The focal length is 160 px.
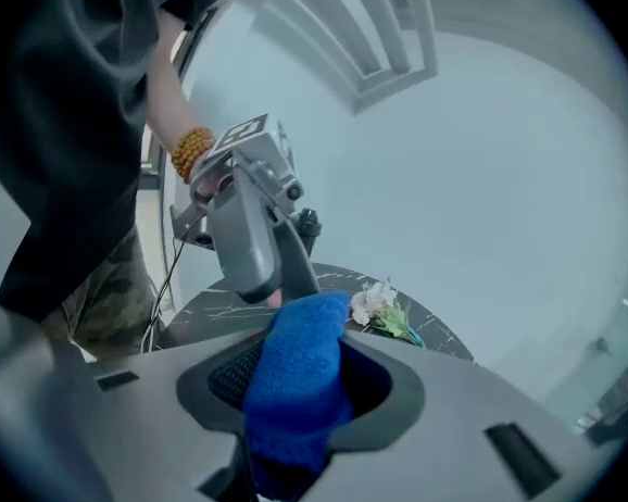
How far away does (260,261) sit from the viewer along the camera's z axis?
8.7 cm

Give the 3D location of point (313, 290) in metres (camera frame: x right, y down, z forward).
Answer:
(0.000, 0.035, 0.144)

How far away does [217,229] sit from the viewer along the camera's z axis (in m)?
0.099

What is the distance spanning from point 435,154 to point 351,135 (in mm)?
576

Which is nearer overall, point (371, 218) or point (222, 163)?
point (222, 163)

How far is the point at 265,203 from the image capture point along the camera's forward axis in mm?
141

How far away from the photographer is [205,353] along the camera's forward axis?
6.2cm

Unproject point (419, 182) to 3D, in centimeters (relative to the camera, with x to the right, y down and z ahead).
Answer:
(62.3, -40.0, 83.4)

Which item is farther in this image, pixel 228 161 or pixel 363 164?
pixel 363 164

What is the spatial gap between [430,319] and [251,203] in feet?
2.222

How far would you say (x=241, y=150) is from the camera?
0.123m

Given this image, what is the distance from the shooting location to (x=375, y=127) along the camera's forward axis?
92.3 cm

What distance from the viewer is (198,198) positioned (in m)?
0.124

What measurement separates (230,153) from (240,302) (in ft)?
1.018

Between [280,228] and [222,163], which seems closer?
[222,163]

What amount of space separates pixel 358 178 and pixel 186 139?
1060 millimetres

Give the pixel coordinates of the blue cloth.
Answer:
[297,403]

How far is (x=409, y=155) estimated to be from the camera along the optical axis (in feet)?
2.767
